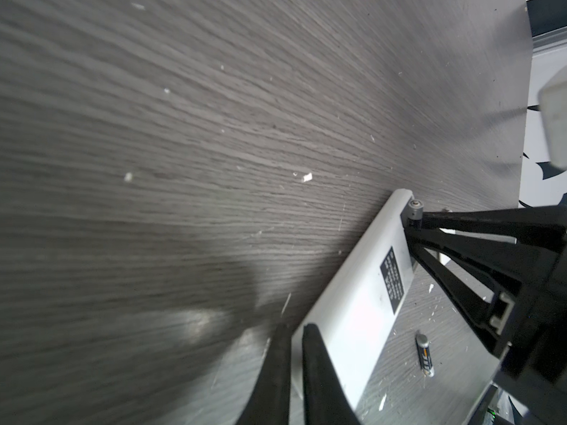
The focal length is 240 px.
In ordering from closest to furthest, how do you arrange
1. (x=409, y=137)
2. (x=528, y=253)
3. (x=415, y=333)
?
(x=528, y=253) → (x=409, y=137) → (x=415, y=333)

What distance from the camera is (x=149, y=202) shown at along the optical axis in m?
0.077

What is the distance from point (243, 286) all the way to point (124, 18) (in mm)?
91

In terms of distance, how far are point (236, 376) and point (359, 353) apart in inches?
2.28

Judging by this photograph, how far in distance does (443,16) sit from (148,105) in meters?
0.262

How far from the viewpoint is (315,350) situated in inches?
3.07

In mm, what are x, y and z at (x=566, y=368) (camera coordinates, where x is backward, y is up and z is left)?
(-98, -62, -120)

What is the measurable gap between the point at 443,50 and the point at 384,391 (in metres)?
0.277

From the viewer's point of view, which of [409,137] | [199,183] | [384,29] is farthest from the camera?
[409,137]

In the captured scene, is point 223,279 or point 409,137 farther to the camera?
point 409,137

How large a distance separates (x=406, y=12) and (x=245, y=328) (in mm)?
216

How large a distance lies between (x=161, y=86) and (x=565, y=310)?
184mm

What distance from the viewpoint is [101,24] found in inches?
2.59

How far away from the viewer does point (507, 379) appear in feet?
0.386

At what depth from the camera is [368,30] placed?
13.7cm

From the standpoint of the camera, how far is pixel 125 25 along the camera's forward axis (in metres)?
0.069

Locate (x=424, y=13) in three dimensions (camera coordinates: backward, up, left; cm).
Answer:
(-17.9, 14.8, -11.2)

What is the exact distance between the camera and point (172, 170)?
0.080 metres

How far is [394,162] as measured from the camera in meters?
0.167

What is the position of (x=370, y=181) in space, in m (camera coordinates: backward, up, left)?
(-0.150, 0.019, -0.056)

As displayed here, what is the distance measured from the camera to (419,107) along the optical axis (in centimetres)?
18.5

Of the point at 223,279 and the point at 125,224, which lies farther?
the point at 223,279

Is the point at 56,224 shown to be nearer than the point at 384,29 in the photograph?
Yes
